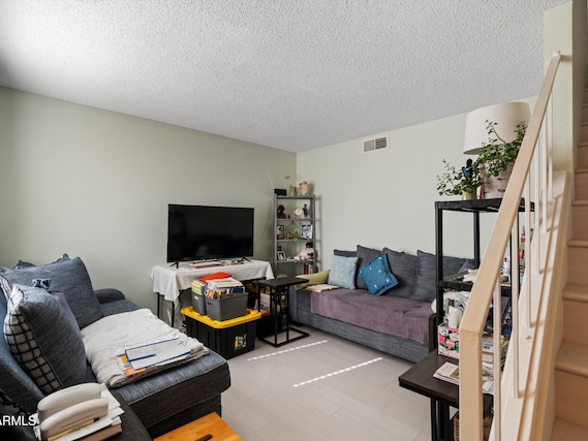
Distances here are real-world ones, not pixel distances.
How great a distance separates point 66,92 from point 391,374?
3.64 meters

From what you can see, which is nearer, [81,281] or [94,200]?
[81,281]

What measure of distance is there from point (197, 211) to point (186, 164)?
61 cm

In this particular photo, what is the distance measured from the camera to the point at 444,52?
2.06 m

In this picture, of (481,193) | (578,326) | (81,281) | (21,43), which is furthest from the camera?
(81,281)

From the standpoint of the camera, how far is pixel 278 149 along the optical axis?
183 inches

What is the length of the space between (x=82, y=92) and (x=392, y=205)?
3.35 meters

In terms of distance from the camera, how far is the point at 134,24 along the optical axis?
5.74 feet

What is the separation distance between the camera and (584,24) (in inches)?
76.8

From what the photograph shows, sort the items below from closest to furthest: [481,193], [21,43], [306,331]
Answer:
[481,193]
[21,43]
[306,331]

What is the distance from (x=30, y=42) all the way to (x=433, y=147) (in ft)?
11.6

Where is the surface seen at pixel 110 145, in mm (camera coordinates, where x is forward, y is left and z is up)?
(3100, 1860, 763)

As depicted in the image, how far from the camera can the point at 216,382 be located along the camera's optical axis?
1.69 metres

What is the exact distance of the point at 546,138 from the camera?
1352 mm

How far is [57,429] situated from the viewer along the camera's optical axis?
1.01 m

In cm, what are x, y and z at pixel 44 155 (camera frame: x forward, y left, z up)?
(273, 222, 58)

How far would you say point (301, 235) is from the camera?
4606mm

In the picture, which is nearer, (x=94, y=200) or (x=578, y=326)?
(x=578, y=326)

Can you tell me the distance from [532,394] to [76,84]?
132 inches

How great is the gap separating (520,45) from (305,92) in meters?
1.52

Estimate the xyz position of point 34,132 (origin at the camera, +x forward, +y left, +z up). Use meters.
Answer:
(2.68, 2.27, 0.77)

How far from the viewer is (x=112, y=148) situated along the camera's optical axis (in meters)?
3.11
